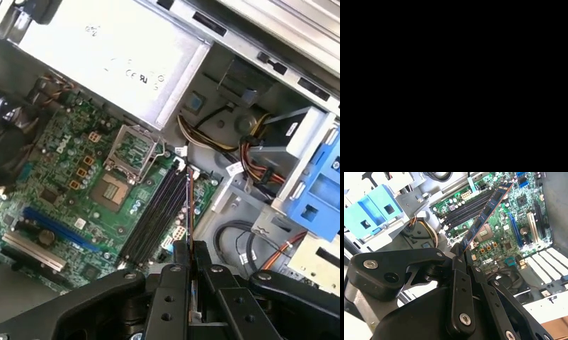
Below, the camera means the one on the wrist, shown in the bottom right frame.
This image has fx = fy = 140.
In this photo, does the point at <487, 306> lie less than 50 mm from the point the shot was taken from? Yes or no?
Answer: no
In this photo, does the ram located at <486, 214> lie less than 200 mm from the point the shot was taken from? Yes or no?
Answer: yes
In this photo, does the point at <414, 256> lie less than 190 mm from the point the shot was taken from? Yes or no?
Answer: yes
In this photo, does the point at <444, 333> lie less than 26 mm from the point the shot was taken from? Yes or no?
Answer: no
